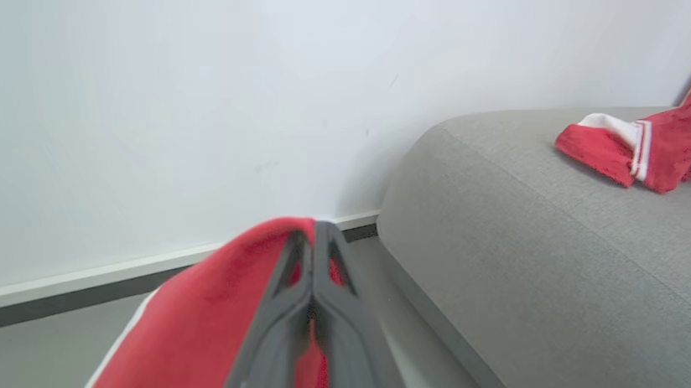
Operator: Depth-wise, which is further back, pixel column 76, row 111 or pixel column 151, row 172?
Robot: Pixel column 151, row 172
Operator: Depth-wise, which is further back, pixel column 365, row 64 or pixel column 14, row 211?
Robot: Pixel column 365, row 64
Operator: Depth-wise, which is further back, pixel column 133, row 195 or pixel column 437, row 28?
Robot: Pixel column 437, row 28
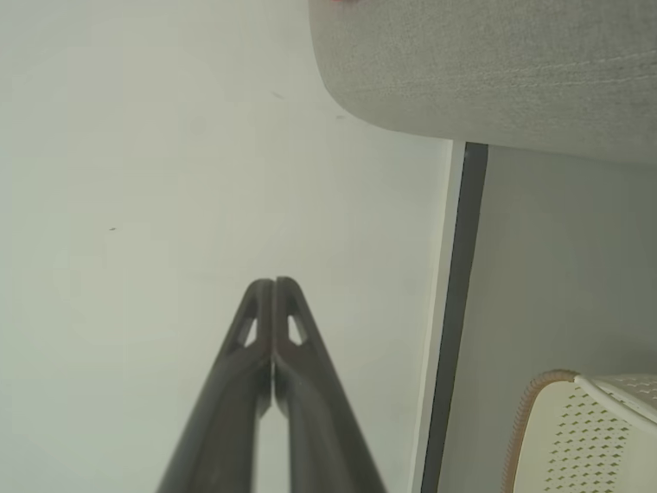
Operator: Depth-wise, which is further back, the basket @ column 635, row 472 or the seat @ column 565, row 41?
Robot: The basket
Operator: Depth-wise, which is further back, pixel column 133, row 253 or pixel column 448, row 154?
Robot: Pixel column 448, row 154
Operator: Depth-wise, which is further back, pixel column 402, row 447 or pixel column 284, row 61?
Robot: Pixel column 402, row 447
